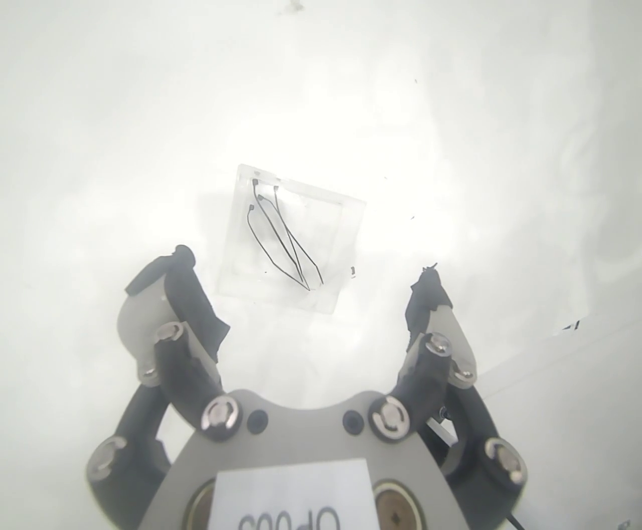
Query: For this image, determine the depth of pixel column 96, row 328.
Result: Roughly 7.6 inches
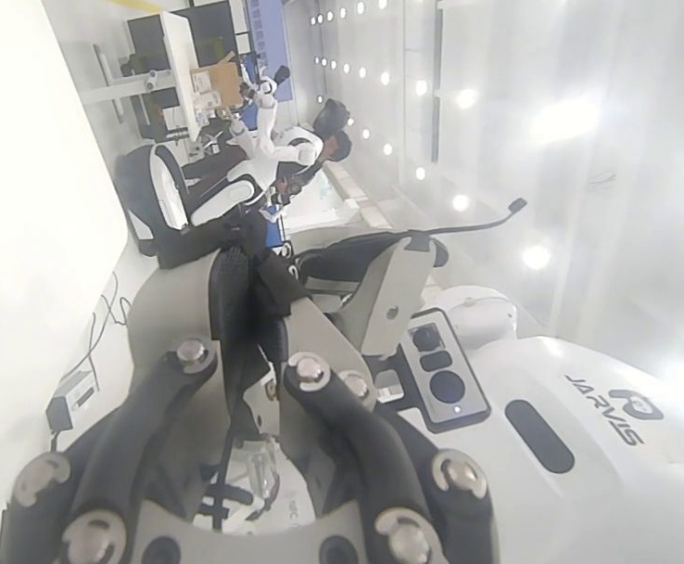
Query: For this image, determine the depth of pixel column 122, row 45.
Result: Roughly 102.2 inches
